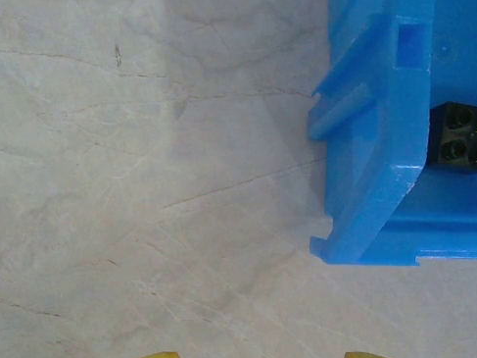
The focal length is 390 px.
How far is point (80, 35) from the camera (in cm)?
19.5
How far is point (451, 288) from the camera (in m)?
0.223
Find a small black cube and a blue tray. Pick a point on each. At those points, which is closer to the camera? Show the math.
Small black cube: pixel (463, 142), depth ≈ 19.1 cm
Blue tray: pixel (413, 50), depth ≈ 9.9 cm
Depths: 9.9 < 19.1
Closer: blue tray
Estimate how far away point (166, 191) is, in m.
0.204
